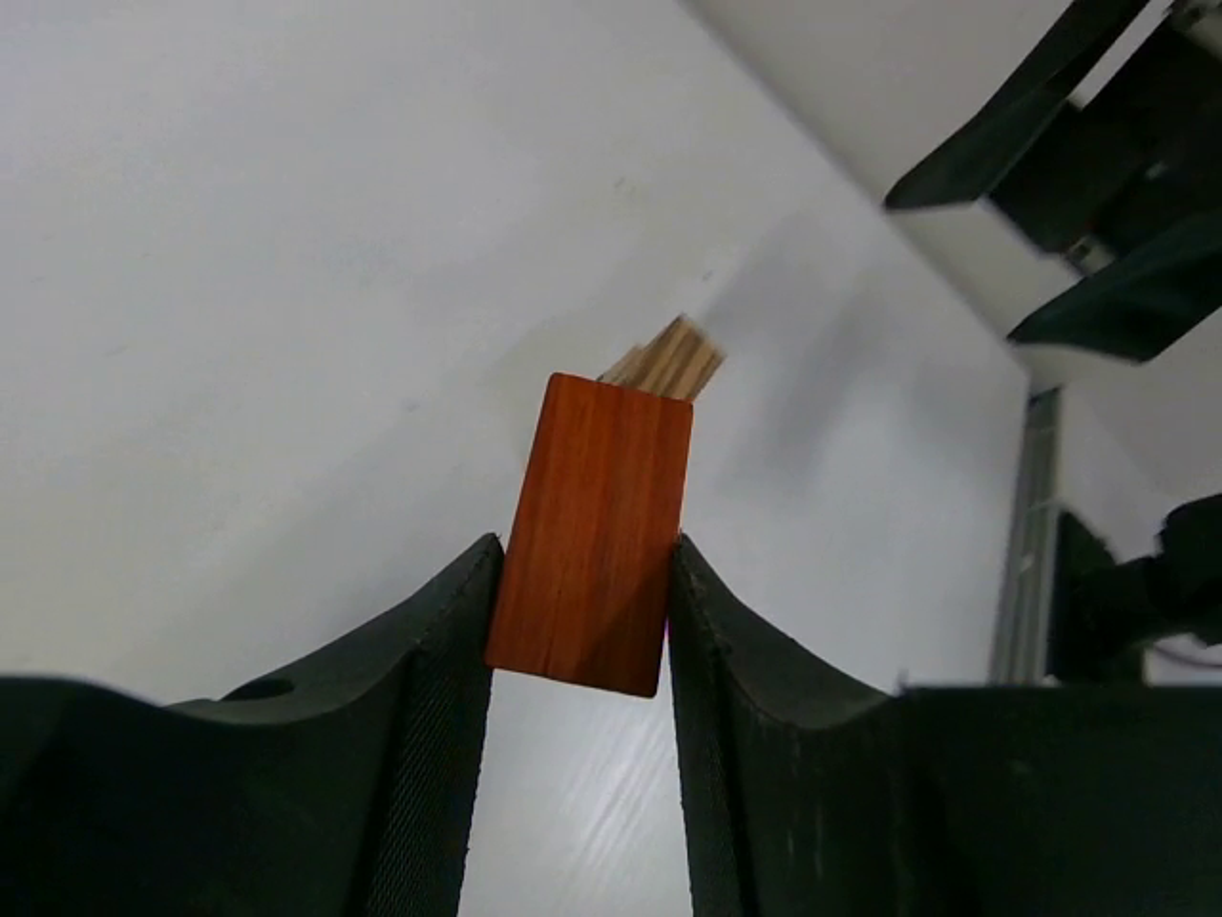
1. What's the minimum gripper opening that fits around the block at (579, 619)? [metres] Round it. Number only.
0.03
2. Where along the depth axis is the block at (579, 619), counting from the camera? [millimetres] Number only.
130
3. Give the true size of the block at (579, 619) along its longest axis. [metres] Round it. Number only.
0.06
